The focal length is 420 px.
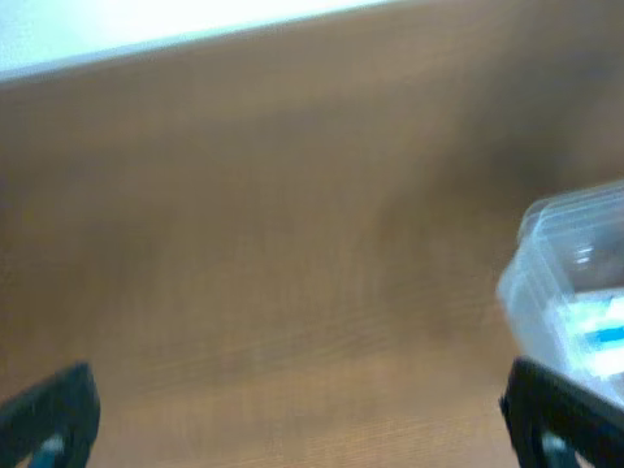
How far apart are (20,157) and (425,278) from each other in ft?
1.532

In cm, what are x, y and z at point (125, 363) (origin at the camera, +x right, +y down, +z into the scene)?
(-16.1, 11.2, 36.0)

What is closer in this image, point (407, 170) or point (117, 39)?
point (407, 170)

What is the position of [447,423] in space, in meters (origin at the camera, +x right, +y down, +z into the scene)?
(0.103, 0.143, 0.319)

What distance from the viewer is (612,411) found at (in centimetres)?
6.9

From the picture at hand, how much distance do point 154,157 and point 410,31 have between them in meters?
0.342

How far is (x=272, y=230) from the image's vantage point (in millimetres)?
408

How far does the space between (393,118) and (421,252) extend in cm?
16.0

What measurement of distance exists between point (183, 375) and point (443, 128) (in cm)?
35.1

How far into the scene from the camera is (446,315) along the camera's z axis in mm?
356

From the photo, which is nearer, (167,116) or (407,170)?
(407,170)

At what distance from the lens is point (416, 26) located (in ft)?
1.712

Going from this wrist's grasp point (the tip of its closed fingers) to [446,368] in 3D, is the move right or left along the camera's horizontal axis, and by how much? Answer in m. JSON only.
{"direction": "right", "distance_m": 0.109}

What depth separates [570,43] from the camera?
48.8 cm

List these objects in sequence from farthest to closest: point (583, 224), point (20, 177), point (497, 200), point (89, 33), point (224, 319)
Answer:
1. point (89, 33)
2. point (20, 177)
3. point (497, 200)
4. point (224, 319)
5. point (583, 224)

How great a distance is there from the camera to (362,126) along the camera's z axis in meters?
0.457

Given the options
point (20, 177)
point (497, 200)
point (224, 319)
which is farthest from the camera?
point (20, 177)

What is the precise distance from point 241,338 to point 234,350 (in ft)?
0.036

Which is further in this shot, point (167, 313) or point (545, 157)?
point (545, 157)

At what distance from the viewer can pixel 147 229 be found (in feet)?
1.379

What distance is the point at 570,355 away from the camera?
317 millimetres

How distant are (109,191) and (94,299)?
12.0 centimetres

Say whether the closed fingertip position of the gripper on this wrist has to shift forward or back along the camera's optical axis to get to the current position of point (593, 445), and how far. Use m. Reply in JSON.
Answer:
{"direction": "back", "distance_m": 0.027}

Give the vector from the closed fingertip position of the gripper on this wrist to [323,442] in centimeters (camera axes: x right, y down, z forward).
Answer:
(1.1, 12.5, 22.4)

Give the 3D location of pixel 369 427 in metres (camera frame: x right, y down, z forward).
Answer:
(0.044, 0.148, 0.322)

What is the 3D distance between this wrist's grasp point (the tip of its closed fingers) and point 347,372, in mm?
260

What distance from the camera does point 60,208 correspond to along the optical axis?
44.1cm
